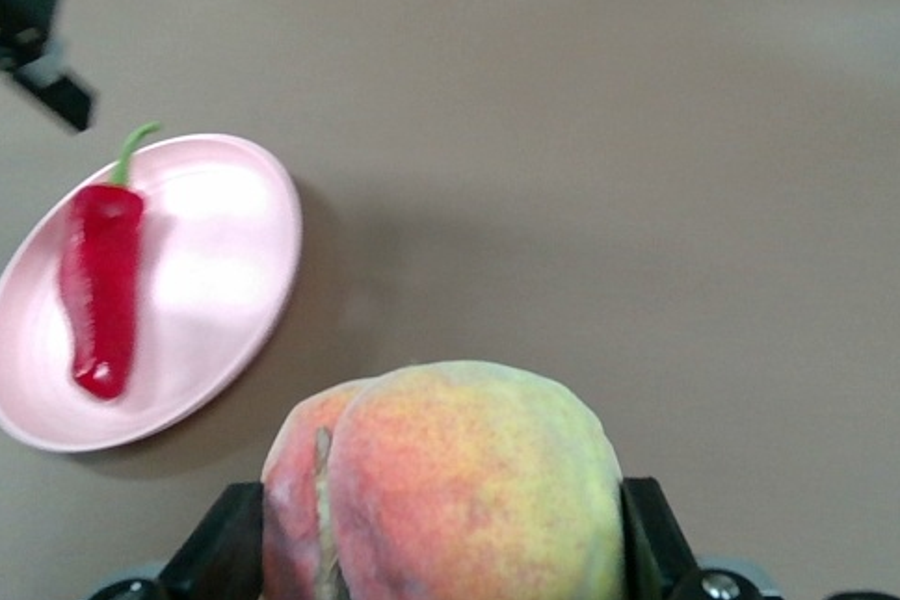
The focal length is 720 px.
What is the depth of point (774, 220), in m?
0.35
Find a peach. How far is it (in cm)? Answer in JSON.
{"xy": [450, 478], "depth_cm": 12.3}
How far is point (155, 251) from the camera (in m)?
0.43
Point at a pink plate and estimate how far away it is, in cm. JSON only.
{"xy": [207, 255], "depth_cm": 42.5}
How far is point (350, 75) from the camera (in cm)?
48.9
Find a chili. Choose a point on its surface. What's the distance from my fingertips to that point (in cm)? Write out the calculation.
Where the fingertips would meet: pixel (444, 502), depth ≈ 16.4 cm
Chili: pixel (101, 286), depth ≈ 40.2 cm
Forward = object depth − fingertip depth = 40.2 − 16.4 = 23.8 cm
Right of the fingertips ≈ -20.9 cm
Down from the fingertips ≈ -3.4 cm
Straight-line distance = √(forward² + right² + down²) = √(23.8² + (-20.9)² + (-3.4)²) = 31.9 cm
